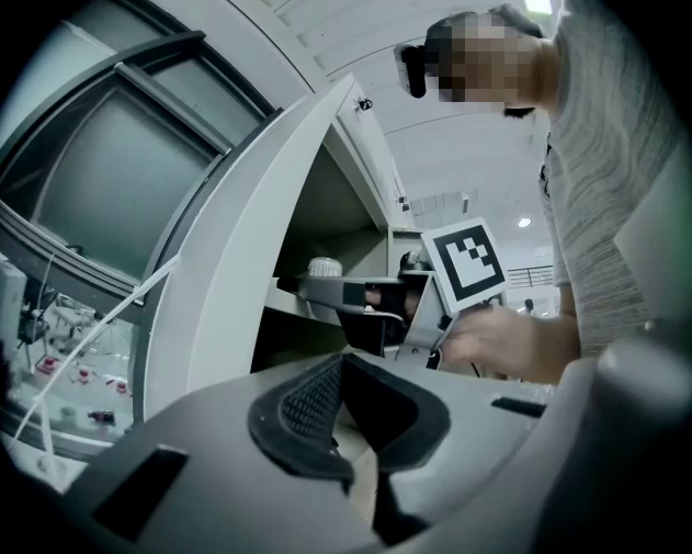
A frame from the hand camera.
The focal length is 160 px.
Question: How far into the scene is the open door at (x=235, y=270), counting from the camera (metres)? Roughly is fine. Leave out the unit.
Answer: 0.07

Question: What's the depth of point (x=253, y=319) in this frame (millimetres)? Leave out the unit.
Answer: 78

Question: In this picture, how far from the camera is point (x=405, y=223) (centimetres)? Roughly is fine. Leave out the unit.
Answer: 53

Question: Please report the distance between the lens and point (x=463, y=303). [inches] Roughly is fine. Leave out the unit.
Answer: 4

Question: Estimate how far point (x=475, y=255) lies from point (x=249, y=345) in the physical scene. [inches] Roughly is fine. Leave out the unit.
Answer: 6

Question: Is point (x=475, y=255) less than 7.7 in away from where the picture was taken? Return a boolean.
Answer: True

